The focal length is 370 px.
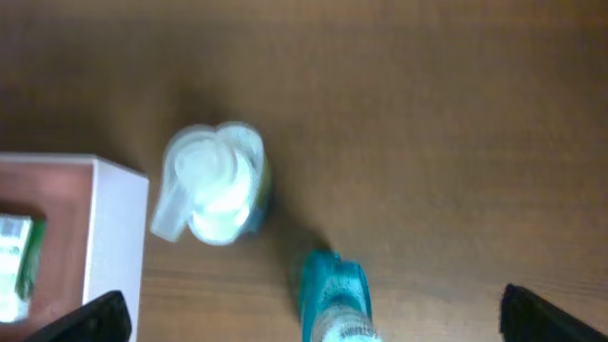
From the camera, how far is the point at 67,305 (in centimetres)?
31.9

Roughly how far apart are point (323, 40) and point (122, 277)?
0.936 ft

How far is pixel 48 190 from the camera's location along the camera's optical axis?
336 millimetres

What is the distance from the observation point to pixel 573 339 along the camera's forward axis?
67 millimetres

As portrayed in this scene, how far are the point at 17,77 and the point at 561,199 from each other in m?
0.544

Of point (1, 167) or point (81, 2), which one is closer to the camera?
point (1, 167)

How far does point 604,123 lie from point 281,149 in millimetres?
323

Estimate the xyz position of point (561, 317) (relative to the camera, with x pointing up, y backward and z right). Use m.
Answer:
(-0.030, -0.073, 0.052)

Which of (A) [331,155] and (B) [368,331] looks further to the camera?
(A) [331,155]

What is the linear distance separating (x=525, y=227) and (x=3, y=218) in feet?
1.533

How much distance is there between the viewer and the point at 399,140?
0.355 metres

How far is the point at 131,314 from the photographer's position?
0.309m

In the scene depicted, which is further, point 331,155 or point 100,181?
point 331,155

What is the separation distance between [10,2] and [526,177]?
545mm

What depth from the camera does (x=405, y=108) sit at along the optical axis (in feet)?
1.184

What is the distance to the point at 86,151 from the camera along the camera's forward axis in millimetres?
345

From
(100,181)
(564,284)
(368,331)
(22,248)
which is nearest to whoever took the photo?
(368,331)

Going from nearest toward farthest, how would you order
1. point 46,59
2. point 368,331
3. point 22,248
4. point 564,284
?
point 368,331
point 22,248
point 564,284
point 46,59

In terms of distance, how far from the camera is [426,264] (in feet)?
1.099

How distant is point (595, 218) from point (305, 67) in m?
0.315

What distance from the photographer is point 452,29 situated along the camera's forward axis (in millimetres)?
377

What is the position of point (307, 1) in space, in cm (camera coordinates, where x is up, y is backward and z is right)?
(17.5, -37.8, 0.4)

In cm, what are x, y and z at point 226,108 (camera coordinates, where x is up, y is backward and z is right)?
(6.1, -35.6, -7.6)
